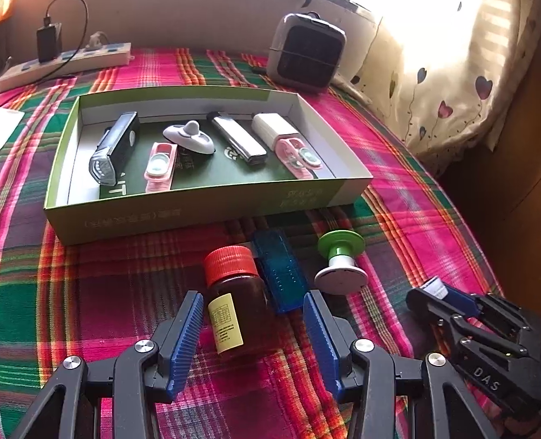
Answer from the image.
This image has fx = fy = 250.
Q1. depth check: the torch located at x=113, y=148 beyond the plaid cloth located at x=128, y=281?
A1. Yep.

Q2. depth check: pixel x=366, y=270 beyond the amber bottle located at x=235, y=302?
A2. Yep.

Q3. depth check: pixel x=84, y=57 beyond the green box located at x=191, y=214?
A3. Yep.

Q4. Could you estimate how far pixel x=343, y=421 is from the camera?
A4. 109 millimetres.

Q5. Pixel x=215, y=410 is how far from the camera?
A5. 97 millimetres.

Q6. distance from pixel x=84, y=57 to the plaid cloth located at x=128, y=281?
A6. 388 millimetres.

